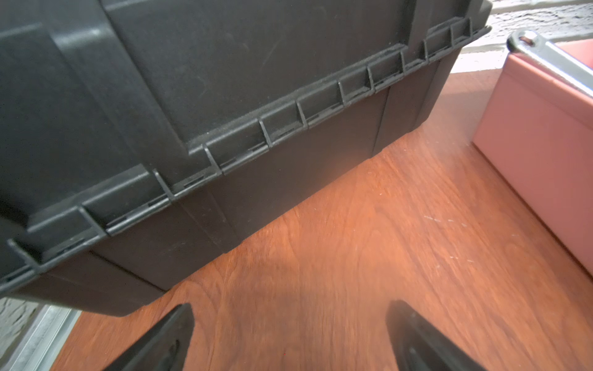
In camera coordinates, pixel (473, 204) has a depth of 20.1 cm.
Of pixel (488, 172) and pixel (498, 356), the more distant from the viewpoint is pixel (488, 172).
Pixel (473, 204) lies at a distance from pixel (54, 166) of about 29.6 cm.
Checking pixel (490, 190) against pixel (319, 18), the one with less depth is pixel (319, 18).
